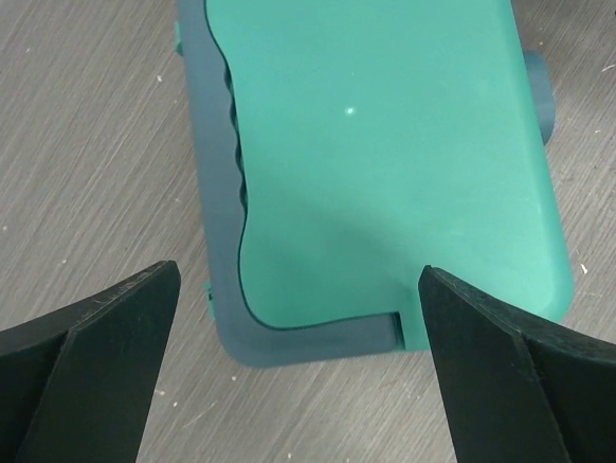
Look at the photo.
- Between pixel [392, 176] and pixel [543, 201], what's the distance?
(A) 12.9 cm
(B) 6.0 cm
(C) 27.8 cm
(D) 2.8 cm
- B
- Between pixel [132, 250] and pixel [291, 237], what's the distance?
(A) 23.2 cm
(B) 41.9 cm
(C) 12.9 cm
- A
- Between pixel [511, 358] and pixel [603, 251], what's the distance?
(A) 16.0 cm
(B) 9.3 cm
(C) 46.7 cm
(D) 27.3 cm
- D
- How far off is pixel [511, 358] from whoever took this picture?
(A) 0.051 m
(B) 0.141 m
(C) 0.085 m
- C
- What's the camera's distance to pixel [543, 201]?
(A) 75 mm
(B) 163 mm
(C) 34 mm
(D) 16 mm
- B
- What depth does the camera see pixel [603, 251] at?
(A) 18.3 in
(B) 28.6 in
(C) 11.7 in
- C
